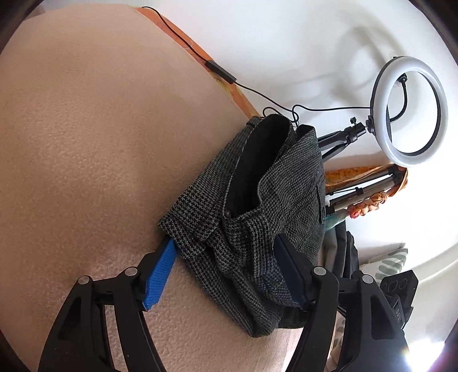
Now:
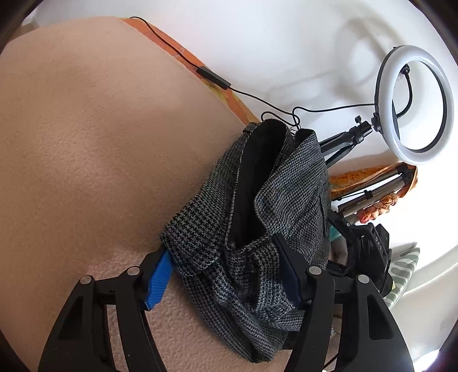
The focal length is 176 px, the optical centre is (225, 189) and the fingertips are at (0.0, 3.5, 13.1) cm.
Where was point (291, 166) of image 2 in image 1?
[293, 156]
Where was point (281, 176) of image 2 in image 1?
[283, 163]
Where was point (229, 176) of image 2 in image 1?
[229, 164]
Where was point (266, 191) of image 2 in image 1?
[270, 175]
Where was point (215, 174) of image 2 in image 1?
[215, 162]
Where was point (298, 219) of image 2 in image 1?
[297, 202]
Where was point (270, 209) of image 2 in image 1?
[273, 190]
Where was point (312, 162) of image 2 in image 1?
[311, 155]
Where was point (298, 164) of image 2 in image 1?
[298, 155]
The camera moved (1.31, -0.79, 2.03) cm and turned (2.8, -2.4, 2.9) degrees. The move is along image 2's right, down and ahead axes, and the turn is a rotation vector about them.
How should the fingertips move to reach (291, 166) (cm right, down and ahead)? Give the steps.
Match in image 1: (293, 156)
Lens distortion: small
Corrected for the turn = (293, 156) rotated by (-2.8, 2.4, -2.9) degrees = (299, 161)
Parallax in x = 299 - 291 = 8 px, too small to triangulate
Depth by eye ≈ 16.2 cm
Right of the camera ≈ 6.4 cm
Down from the camera ≈ -2.2 cm
Offset = (right, down, depth) - fingertips = (6.4, -2.2, 16.2) - (0.0, 3.5, 13.1) = (6.4, -5.7, 3.1) cm
Between the fingers? no
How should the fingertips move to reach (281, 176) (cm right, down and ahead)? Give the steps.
Match in image 1: (283, 163)
Lens distortion: small
Corrected for the turn = (283, 163) rotated by (-2.8, 2.4, -2.9) degrees = (290, 168)
Parallax in x = 290 - 281 = 9 px, too small to triangulate
Depth by eye ≈ 15.4 cm
Right of the camera ≈ 5.0 cm
Down from the camera ≈ -1.3 cm
Offset = (right, down, depth) - fingertips = (5.0, -1.3, 15.4) - (0.0, 3.5, 13.1) = (5.0, -4.8, 2.3) cm
Between the fingers? no
